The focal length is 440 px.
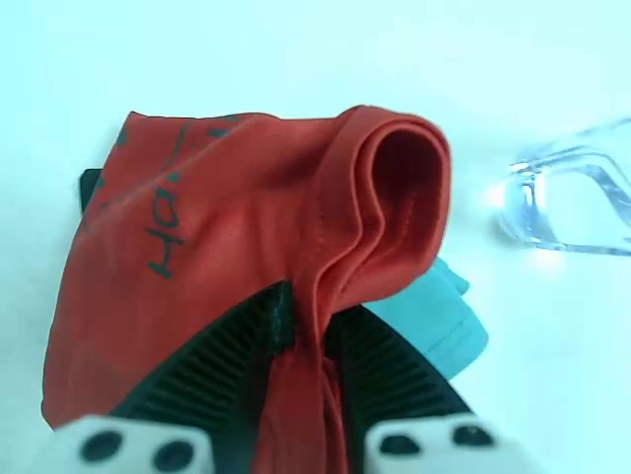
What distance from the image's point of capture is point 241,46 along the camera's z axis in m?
0.245

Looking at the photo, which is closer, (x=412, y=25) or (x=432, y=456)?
(x=432, y=456)

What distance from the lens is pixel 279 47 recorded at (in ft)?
0.806

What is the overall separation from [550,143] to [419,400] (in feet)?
0.690

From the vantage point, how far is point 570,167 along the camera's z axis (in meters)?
0.191

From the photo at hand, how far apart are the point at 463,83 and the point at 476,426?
0.716ft

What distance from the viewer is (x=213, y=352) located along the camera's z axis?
102 millimetres

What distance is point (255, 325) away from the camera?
11.4 centimetres

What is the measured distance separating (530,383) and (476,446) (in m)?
0.217

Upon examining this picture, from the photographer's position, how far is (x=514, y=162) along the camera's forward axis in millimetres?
255

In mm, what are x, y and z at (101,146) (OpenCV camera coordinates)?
(-122, -49, 242)

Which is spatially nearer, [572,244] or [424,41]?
[572,244]

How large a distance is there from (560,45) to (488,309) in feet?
0.512

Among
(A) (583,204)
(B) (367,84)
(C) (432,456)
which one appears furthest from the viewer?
(B) (367,84)

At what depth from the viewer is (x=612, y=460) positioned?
264 mm

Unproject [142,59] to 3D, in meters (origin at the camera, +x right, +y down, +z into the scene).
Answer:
(-0.099, -0.096, 0.242)

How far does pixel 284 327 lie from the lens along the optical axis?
0.124 metres

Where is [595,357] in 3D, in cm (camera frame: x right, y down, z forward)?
(15.9, 7.1, 26.2)

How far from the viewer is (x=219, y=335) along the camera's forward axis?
108 mm

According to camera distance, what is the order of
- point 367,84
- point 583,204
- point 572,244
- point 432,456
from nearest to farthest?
point 432,456 < point 583,204 < point 572,244 < point 367,84

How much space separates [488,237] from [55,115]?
9.79 inches

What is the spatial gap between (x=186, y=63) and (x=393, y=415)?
22.3cm

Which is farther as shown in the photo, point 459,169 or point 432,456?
point 459,169
